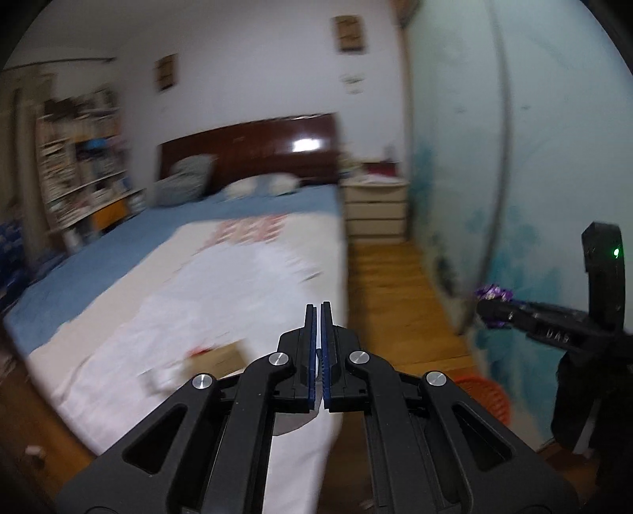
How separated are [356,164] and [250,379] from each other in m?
1.883

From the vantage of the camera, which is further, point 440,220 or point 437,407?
point 440,220

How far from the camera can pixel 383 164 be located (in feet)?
5.595

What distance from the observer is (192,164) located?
1.675 meters

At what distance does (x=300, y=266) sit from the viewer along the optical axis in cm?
69.2

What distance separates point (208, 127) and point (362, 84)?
134.2 cm

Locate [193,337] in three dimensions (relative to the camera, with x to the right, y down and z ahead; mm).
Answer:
(-256, 171, 446)

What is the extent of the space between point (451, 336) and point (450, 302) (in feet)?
0.562

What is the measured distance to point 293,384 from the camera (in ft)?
0.242

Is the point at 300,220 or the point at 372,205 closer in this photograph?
the point at 300,220

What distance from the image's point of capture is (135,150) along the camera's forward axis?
1.846 metres

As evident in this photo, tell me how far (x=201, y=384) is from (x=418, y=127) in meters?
1.755

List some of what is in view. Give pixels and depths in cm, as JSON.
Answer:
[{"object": "nightstand", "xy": [376, 210], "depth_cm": 170.7}, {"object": "dark headboard", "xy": [253, 154], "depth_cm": 176.8}, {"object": "patterned teal wall", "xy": [514, 198], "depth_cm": 56.8}]

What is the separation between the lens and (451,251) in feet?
3.492

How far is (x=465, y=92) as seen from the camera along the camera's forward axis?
0.725m

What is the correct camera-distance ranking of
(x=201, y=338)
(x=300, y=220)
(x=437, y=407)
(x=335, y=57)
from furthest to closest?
1. (x=335, y=57)
2. (x=300, y=220)
3. (x=201, y=338)
4. (x=437, y=407)

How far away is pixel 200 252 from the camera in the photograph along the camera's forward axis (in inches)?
32.78

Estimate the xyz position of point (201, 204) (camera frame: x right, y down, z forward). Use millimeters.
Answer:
(-791, -358, 1539)
